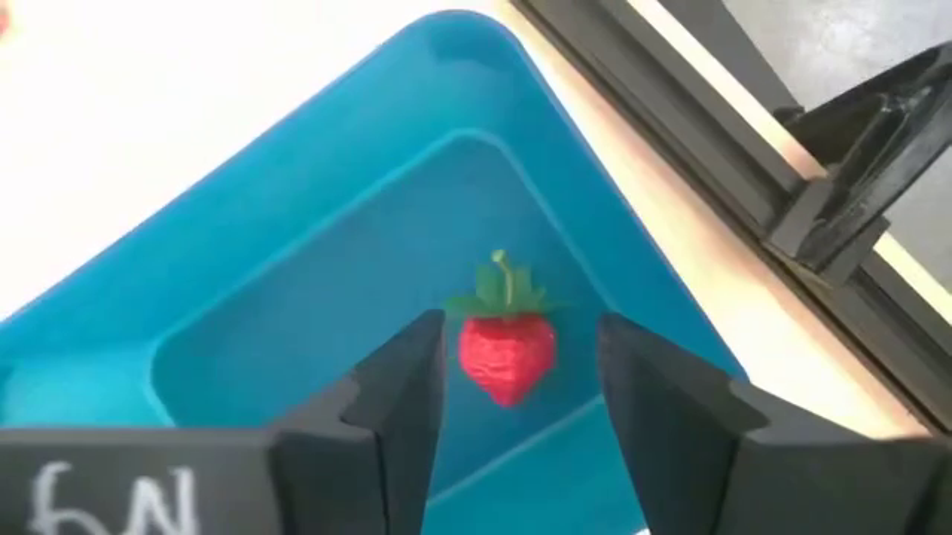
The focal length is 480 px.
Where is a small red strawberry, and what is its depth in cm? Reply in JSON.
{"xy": [507, 339], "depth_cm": 14.9}
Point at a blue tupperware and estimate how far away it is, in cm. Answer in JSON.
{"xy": [427, 168], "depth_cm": 18.2}
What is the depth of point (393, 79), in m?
0.131
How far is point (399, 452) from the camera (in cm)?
6.7
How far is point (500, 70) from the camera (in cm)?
13.3
